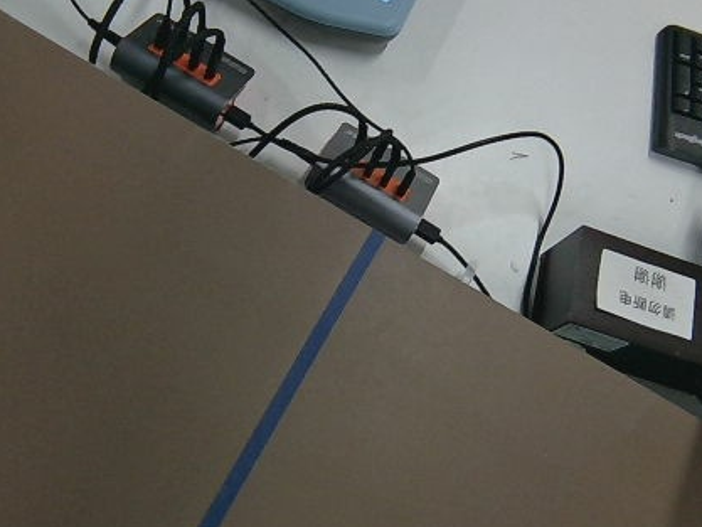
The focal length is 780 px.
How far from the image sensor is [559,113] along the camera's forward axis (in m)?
0.705

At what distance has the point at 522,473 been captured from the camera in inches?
18.97

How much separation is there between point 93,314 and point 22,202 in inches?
3.18

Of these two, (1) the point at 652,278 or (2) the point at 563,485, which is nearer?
(2) the point at 563,485

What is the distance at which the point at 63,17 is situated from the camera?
0.621 m

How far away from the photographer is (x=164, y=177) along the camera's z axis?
0.489 m

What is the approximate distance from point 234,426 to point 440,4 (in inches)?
17.65

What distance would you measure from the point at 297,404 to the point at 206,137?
18.2cm

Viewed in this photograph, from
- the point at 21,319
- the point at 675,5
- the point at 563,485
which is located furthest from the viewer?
the point at 675,5

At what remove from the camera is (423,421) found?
478mm

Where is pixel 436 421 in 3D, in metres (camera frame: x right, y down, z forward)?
(0.053, 0.098, 0.480)

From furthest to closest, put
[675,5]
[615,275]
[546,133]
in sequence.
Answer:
[675,5]
[546,133]
[615,275]

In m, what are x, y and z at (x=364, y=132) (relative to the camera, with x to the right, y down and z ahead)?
(0.010, -0.098, 0.578)

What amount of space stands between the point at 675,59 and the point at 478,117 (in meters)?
0.212

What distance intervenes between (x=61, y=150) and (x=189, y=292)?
11.9cm

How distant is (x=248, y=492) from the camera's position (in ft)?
1.446

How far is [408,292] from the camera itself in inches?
19.79

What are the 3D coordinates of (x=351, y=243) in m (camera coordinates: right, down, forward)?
(0.000, -0.013, 0.504)

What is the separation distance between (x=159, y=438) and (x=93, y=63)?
26.0 centimetres

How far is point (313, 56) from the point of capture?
0.662 meters

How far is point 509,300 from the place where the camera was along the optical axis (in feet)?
2.073

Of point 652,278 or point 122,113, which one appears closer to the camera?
point 122,113

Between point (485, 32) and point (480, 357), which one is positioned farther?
point (485, 32)
